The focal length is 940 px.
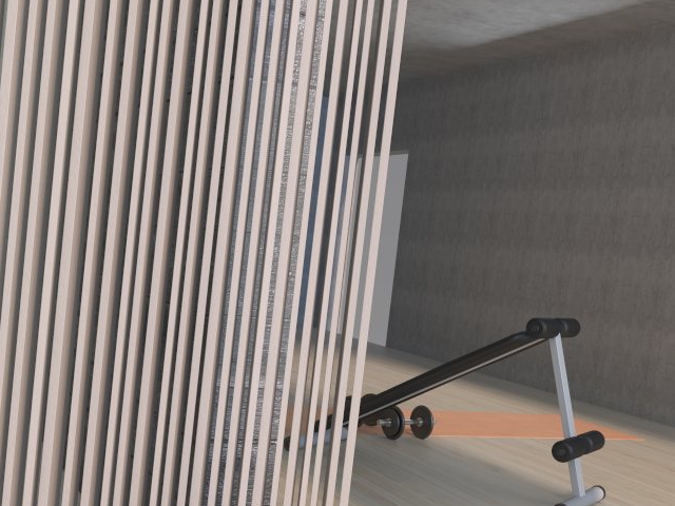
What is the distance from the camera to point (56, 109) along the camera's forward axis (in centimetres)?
149

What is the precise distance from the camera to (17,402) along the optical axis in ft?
4.72

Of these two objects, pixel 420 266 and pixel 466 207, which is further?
pixel 420 266

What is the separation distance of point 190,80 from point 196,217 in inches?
37.8

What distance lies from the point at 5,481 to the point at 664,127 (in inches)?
241

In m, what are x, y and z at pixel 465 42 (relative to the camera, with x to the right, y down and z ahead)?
(1.06, -1.74, 7.95)

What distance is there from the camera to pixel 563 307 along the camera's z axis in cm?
743

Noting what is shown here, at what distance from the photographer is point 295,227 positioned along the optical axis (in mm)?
2206

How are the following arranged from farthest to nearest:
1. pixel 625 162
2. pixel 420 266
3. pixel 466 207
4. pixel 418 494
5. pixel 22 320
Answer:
1. pixel 420 266
2. pixel 466 207
3. pixel 625 162
4. pixel 418 494
5. pixel 22 320

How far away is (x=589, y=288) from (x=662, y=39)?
1.86 metres

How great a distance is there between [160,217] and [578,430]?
183 inches

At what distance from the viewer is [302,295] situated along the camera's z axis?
1139 centimetres

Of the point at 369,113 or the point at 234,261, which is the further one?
the point at 369,113

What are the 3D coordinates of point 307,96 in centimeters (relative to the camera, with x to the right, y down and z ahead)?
(-5, -28, 167)

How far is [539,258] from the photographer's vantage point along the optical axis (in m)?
7.75

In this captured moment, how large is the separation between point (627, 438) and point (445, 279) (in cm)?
347

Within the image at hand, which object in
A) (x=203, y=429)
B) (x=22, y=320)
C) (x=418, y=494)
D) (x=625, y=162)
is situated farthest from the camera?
(x=625, y=162)

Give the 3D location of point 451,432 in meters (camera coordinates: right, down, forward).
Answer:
(0.63, 0.99, 5.11)

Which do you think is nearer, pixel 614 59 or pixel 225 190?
pixel 225 190

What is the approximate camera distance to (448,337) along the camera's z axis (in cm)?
877

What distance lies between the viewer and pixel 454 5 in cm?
688

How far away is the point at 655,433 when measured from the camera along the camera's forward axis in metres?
5.95

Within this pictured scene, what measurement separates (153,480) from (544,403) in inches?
220
